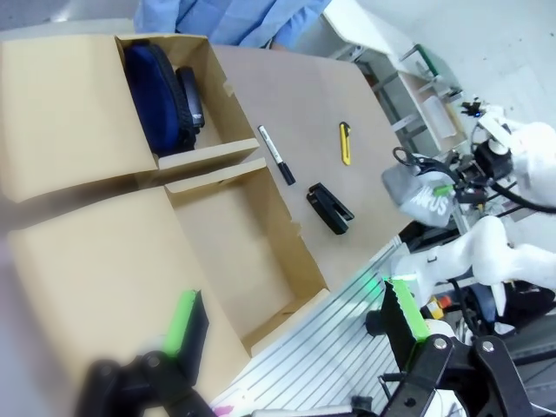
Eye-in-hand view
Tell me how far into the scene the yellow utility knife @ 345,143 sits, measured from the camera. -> Approximately 81.6 centimetres.
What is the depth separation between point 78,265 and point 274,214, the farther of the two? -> Approximately 26.1 centimetres.
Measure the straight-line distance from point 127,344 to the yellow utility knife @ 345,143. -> Approximately 71.5 centimetres.
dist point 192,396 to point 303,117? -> Approximately 73.6 centimetres.
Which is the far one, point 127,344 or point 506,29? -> Point 506,29.
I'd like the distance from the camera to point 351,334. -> Approximately 80.8 centimetres.
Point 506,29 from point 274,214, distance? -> Approximately 313.5 centimetres.
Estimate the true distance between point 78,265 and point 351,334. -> Approximately 73.3 centimetres.
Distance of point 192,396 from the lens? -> Approximately 7.6 centimetres.
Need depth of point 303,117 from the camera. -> Approximately 74.9 centimetres.
